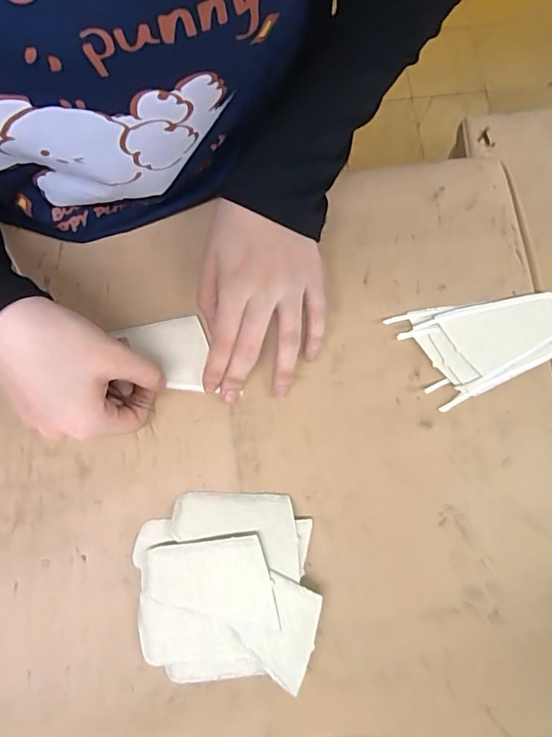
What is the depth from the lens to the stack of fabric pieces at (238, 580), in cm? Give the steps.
Edges: (224, 492), (224, 680)
Real size across the view ~ 12.3 cm
Size in pixels = 680 - 492 = 188 px
Focal length ~ 490 px
Distance = focal length * real size / size in pixels = 490 * 12.3 / 188 = 32.1 cm
